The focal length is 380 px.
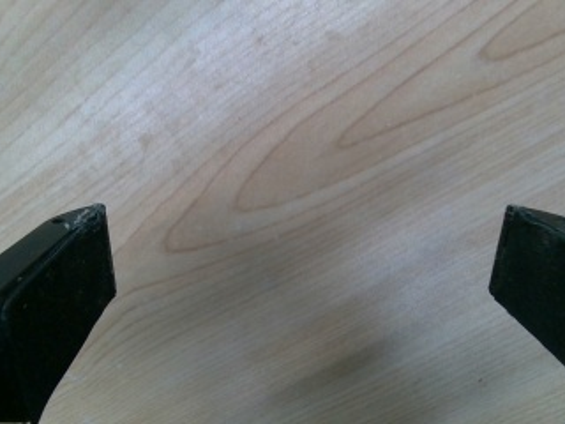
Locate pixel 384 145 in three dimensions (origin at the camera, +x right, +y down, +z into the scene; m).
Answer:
(0.032, -0.021, 0.122)

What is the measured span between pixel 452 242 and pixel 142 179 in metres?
0.104

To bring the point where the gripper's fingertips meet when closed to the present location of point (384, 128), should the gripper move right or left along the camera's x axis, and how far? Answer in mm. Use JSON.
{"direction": "right", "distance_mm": 28}

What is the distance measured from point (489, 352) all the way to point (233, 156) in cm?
11.0

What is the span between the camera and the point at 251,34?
0.116 metres

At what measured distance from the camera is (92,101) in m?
0.120

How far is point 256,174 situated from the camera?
124 mm

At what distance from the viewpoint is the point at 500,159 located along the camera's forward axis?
122 mm

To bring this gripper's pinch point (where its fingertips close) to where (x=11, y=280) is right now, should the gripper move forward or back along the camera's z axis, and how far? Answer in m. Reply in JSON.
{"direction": "back", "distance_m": 0.055}

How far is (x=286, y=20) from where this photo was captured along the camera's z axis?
115 millimetres

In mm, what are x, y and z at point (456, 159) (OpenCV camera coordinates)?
(54, -16, 122)

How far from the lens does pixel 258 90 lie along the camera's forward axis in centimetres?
11.9

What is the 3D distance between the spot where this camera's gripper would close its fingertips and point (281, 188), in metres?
0.016

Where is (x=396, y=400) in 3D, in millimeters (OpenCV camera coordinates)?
(40, 67, 138)

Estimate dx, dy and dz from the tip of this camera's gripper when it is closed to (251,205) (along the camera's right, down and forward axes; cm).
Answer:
(-1.4, -0.4, 1.4)

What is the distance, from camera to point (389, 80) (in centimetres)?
11.8

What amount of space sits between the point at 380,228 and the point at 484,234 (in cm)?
3.3

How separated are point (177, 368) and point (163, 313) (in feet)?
0.071

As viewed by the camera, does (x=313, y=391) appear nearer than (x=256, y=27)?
No

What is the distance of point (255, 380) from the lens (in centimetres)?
13.7

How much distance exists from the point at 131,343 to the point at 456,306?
11.4 cm

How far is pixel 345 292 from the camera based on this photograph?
13.1cm

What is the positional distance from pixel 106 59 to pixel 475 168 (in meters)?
0.121

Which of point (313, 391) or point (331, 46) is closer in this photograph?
point (331, 46)

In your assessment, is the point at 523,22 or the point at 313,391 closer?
the point at 523,22
